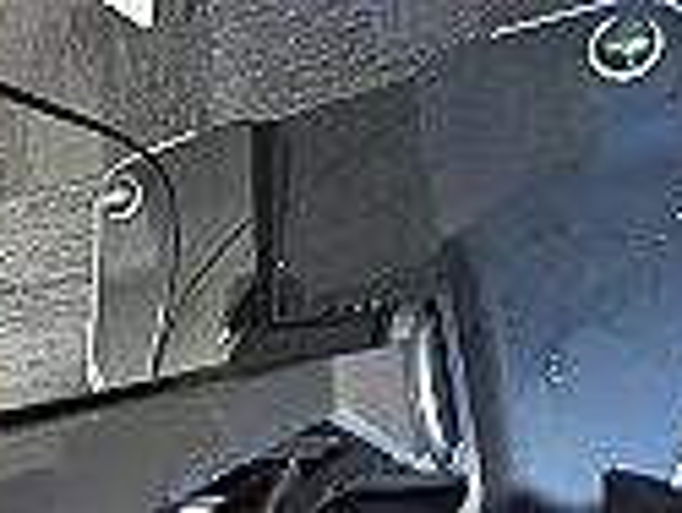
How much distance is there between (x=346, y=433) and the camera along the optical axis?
277 mm

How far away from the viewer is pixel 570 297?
0.372 metres

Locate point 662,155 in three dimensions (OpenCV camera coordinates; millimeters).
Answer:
(256, -81, 364)

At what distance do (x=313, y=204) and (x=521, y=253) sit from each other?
0.234m

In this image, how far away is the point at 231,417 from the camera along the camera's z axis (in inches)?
7.09

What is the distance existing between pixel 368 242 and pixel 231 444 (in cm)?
32.9

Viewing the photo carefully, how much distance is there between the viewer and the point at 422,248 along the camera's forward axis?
0.459 m

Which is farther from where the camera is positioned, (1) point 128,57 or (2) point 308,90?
(1) point 128,57

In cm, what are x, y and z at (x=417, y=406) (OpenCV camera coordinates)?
(5.2, 10.1, 31.7)

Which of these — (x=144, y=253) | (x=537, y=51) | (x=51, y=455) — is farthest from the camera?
(x=144, y=253)

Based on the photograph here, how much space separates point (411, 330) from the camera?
340 millimetres

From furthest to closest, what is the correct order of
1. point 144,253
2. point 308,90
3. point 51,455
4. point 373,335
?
point 308,90 → point 144,253 → point 373,335 → point 51,455

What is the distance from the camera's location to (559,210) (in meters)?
0.389

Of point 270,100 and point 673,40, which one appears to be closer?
point 673,40

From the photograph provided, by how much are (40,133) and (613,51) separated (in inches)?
42.17

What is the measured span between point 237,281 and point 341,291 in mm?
113

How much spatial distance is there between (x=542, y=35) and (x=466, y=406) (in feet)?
1.101

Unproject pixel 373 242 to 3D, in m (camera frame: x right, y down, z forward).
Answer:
(0.034, -0.014, 0.484)

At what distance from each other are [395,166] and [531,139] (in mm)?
143

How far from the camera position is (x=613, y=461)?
1.097 feet

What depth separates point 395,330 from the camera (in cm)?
34.3

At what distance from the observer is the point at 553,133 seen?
404 millimetres

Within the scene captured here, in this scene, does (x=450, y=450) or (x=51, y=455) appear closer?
(x=51, y=455)
